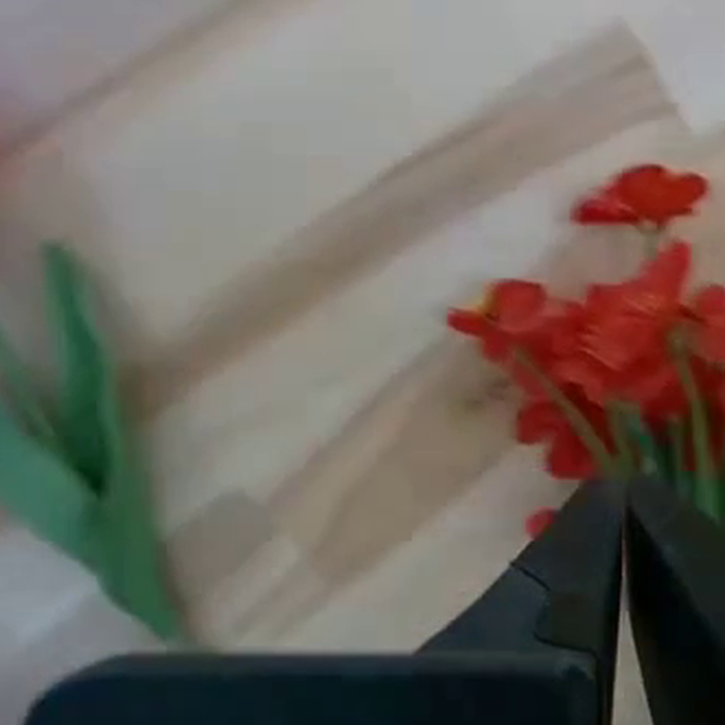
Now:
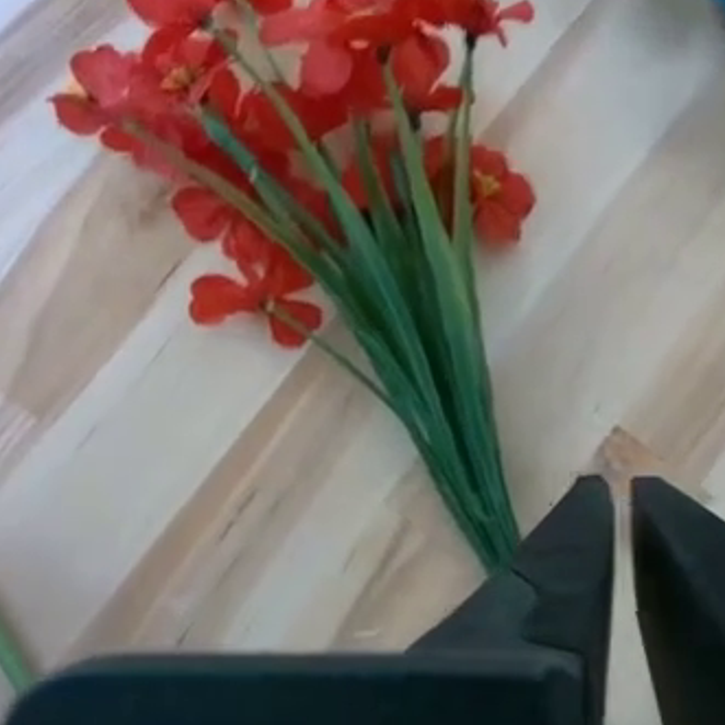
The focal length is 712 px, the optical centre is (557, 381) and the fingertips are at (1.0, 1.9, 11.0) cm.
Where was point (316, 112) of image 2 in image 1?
[724, 422]
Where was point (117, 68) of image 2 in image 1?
[536, 304]
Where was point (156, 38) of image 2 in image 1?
[594, 302]
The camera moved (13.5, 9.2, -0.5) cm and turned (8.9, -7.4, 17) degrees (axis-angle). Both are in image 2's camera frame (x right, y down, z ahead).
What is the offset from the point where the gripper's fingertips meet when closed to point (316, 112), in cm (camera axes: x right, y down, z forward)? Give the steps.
In image 1: (724, 422)
Lens distortion: small
With the camera's turn undone = (724, 422) rotated by (-8.9, 7.4, -17) degrees = (849, 469)
Parallax in x = 849 − 316 = 533 px
Pixels from centre = 849 − 557 = 292 px
Depth = (focal length × move right − pixels from centre × move ahead) / parallax = (712 × 13.5 − 292 × (-0.5)) / 533 = (9612 − (-146)) / 533 = 9758 / 533 = 18.3 cm
Right of the camera = (x − centre x) × depth / focal length = (316 − 557) × 18.3 / 712 = -6.2 cm
Down from the camera = (y − centre y) × depth / focal length = (112 − 381) × 18.3 / 712 = -6.9 cm
From the fingertips = (right, down, depth) − fingertips = (-6.2, -6.9, 18.3) − (1.0, 1.9, 11.0) = (-7.2, -8.8, 7.3) cm
Between the fingers? no
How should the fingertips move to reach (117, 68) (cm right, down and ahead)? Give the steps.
In image 1: (536, 304)
Lens distortion: small
With the camera's turn undone = (536, 304) rotated by (-8.9, 7.4, -17) degrees = (622, 409)
Parallax in x = 622 − 117 = 505 px
Pixels from centre = 622 − 557 = 65 px
Depth = (focal length × move right − pixels from centre × move ahead) / parallax = (712 × 13.5 − 65 × (-0.5)) / 505 = (9612 − (-32.5)) / 505 = 9644.5 / 505 = 19.1 cm
Right of the camera ≈ -12.0 cm
Down from the camera ≈ -8.5 cm
From the fingertips = (right, down, depth) − fingertips = (-12.0, -8.5, 19.1) − (1.0, 1.9, 11.0) = (-13.0, -10.4, 8.1) cm
Between the fingers? no
